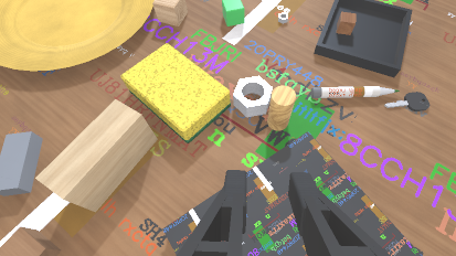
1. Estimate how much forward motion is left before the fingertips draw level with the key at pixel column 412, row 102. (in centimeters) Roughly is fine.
In the gripper's forward direction, the gap from the tips to the key at pixel column 412, row 102 measures 21cm.
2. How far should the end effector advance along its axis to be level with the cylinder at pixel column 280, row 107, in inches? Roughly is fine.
Depth-wise, along the approach, the cylinder at pixel column 280, row 107 lies in front of the fingers by 6in.
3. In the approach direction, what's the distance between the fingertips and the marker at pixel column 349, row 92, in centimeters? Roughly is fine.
The along-axis distance from the fingertips to the marker at pixel column 349, row 92 works out to 21cm.
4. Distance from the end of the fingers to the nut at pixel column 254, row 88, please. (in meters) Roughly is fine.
The straight-line distance between the gripper tips and the nut at pixel column 254, row 88 is 0.21m.
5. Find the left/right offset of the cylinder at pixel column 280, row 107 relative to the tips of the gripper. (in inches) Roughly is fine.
Relative to the jaws, the side-to-side position of the cylinder at pixel column 280, row 107 is 1in to the right.
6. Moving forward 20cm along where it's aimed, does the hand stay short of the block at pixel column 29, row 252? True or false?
false
